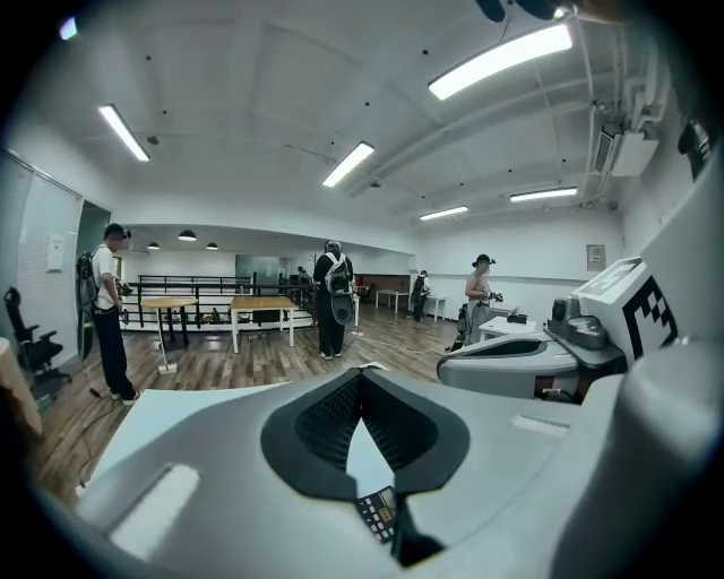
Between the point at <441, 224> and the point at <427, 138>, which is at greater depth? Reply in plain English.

It's the point at <441, 224>.

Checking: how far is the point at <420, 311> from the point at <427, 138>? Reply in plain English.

I'd say 4.39 m.

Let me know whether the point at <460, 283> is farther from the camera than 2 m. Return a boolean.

True

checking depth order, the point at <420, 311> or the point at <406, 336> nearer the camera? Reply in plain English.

Going with the point at <406, 336>.

